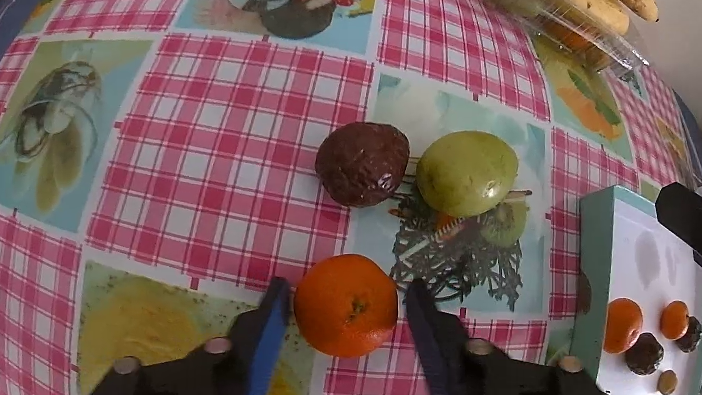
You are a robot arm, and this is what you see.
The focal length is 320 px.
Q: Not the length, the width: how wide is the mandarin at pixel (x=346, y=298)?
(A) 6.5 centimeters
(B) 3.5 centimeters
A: B
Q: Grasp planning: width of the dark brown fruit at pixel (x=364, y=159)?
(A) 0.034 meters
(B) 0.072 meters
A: A
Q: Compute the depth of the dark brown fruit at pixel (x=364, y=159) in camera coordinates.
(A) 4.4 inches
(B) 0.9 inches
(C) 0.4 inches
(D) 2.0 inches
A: A
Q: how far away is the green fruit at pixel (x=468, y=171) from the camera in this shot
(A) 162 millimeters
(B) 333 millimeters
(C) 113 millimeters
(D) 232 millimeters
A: C
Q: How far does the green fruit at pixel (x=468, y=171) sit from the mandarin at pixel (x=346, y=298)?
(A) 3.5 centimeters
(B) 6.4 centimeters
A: B
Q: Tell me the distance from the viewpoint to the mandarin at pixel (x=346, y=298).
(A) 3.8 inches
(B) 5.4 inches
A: A
